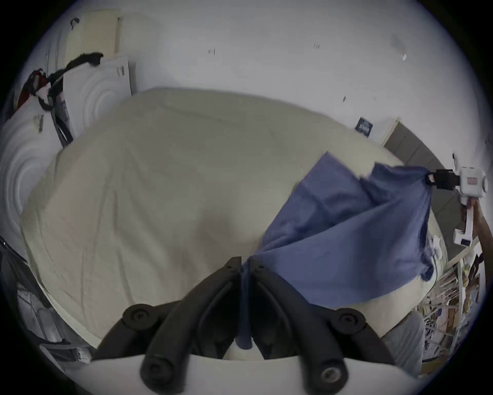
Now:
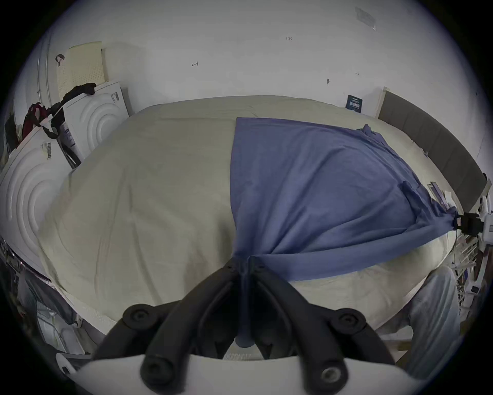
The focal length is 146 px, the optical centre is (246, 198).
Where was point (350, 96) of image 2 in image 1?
[361, 119]
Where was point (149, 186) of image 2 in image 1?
[137, 200]
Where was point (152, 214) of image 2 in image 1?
[139, 240]
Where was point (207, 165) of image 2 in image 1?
[206, 186]
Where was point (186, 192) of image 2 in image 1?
[179, 220]
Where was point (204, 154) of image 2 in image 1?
[204, 170]
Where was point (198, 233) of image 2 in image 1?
[191, 276]
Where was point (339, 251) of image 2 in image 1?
hidden
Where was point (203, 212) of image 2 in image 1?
[198, 251]
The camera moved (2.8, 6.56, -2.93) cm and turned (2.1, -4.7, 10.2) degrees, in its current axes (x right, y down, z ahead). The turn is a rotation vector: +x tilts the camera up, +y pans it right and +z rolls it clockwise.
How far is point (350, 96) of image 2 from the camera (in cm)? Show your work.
Match in image 1: (361, 119)
Lens distortion: too large to triangulate
Estimated depth ~ 82.6 cm
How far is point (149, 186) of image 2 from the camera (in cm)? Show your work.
Match in image 1: (137, 200)
Lens distortion: too large to triangulate
Estimated depth ~ 24.7 cm
